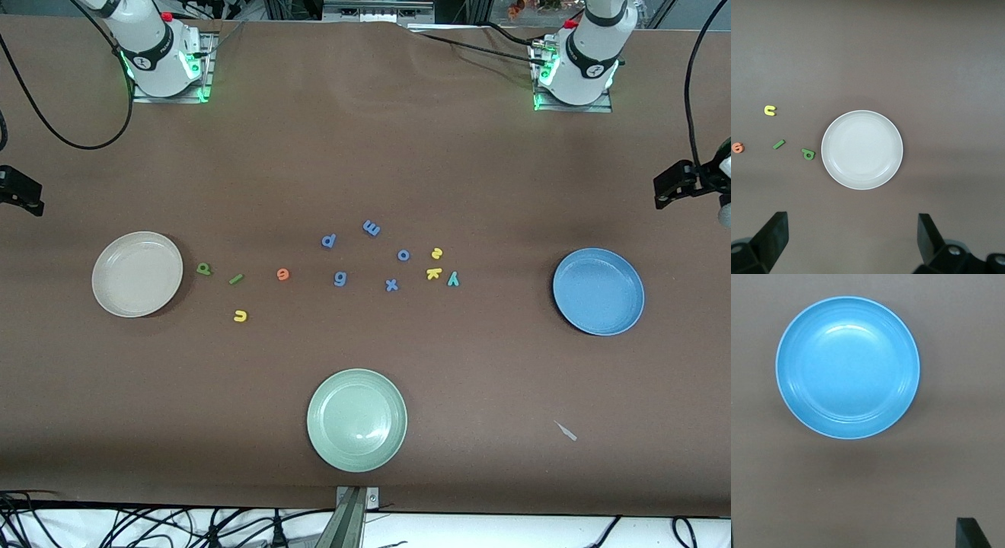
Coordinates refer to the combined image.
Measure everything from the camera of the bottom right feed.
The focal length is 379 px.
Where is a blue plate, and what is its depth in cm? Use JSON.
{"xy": [846, 368], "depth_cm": 53.4}
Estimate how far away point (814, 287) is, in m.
0.522
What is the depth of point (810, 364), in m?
0.533
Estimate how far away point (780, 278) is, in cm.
52.1
